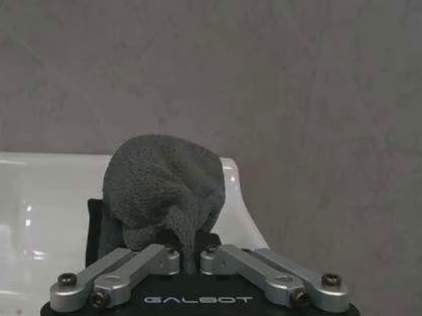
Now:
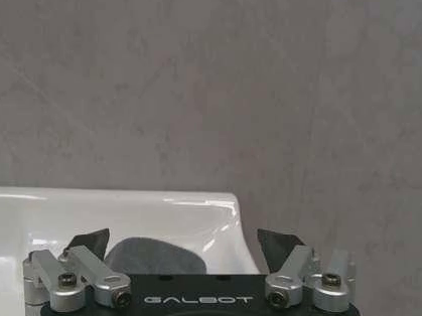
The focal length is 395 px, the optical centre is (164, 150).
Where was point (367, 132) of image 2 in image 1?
[366, 97]
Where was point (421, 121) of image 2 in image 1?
[419, 86]
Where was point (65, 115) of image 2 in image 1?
[59, 76]
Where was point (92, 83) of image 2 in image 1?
[87, 42]
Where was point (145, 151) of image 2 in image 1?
[143, 115]
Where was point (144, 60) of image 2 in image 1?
[143, 19]
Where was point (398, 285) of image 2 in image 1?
[386, 247]
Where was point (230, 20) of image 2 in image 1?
out of view
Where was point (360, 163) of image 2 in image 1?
[357, 128]
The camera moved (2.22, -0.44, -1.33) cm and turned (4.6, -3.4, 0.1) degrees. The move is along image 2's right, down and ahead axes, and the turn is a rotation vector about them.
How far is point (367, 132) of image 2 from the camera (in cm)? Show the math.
Match in image 1: (366, 97)
Lens distortion: small
Corrected for the turn = (366, 97) rotated by (-4.6, 3.4, -0.1) degrees = (395, 127)
Disparity in x = 395 - 367 = 28 px
Pixels from centre = 395 - 164 = 231 px
Depth = (focal length * move right - pixels from centre * move ahead) / disparity = (395 * 2.22 - 231 * (-1.33)) / 28 = (876.9 - (-307.23)) / 28 = 1184.13 / 28 = 42.3 cm
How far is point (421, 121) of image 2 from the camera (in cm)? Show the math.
Match in image 1: (419, 86)
Lens distortion: small
Corrected for the turn = (419, 86) rotated by (-4.6, 3.4, -0.1) degrees = (451, 116)
Disparity in x = 451 - 421 = 30 px
Pixels from centre = 451 - 164 = 287 px
Depth = (focal length * move right - pixels from centre * move ahead) / disparity = (395 * 2.22 - 287 * (-1.33)) / 30 = (876.9 - (-381.71)) / 30 = 1258.61 / 30 = 42.0 cm
